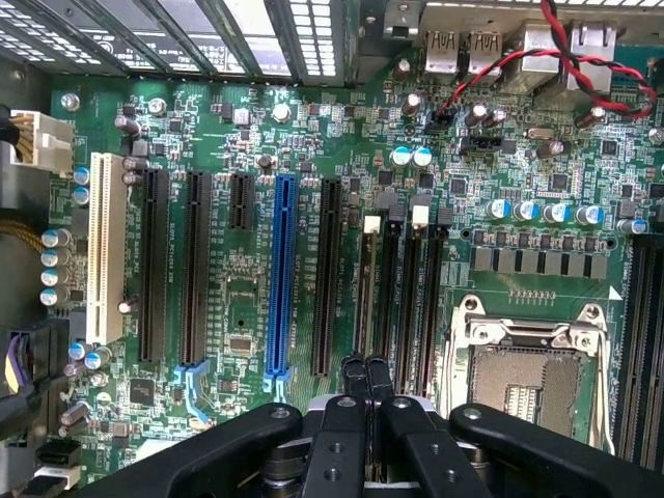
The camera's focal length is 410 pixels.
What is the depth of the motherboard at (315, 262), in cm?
18.9
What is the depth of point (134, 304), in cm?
18.8
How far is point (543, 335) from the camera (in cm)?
18.6
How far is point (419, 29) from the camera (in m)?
0.165
